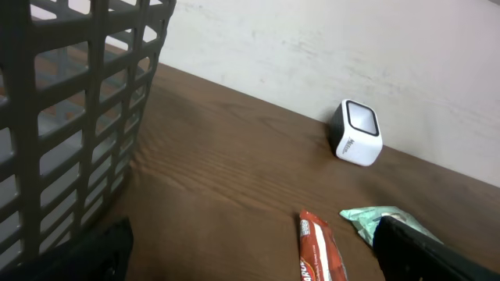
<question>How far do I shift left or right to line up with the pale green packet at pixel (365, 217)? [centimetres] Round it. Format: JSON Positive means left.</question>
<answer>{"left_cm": -16}</answer>
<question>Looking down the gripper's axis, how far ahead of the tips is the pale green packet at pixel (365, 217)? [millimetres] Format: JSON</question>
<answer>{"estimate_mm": 205}</answer>
